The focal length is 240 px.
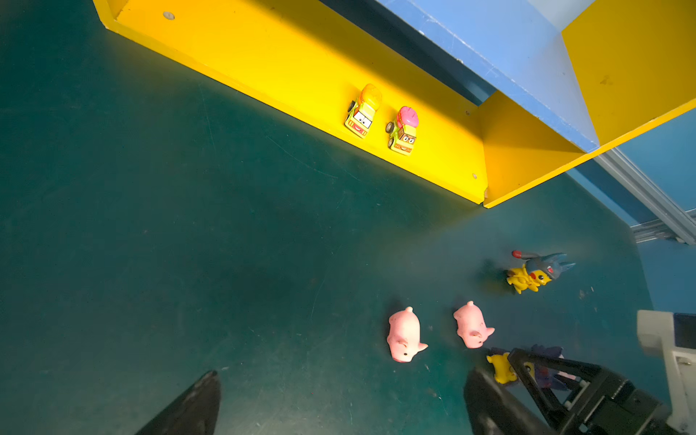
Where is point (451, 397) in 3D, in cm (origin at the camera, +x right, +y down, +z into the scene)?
(11.6, 16.1, 26.1)

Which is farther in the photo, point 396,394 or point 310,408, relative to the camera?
point 396,394

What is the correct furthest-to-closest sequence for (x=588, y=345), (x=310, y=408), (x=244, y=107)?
(x=588, y=345) > (x=244, y=107) > (x=310, y=408)

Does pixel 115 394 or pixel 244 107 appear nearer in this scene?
pixel 115 394

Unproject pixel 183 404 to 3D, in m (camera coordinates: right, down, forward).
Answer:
(-0.048, 0.047, 0.074)

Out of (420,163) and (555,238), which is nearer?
(420,163)

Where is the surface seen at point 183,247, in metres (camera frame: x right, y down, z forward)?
(-0.129, 0.009, 0.198)

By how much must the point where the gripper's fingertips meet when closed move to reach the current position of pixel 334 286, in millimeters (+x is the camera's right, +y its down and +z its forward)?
(-9, -4, 146)

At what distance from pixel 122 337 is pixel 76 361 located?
0.024m

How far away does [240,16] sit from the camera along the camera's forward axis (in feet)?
0.904

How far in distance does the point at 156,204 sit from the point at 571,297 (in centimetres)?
59.8

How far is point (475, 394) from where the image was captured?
86mm

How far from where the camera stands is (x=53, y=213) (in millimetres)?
171

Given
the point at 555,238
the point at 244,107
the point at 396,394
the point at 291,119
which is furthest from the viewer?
the point at 555,238

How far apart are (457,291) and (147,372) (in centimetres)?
31.3

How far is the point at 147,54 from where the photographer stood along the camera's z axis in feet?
0.757

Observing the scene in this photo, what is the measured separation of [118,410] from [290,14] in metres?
0.404

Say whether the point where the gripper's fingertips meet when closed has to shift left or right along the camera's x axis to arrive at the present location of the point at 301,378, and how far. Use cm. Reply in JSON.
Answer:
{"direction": "left", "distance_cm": 3.5}

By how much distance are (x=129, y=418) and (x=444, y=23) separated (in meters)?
0.348

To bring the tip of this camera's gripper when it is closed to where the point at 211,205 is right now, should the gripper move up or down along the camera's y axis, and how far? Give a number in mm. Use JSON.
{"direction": "up", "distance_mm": 76}

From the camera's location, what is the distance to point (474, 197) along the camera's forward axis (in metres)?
0.371

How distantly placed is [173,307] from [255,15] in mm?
309

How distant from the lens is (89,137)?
7.59 inches

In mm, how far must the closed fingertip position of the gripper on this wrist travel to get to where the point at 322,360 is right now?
133

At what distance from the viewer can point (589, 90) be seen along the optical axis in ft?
0.956

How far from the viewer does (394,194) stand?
311mm

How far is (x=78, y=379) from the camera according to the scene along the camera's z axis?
0.153 m
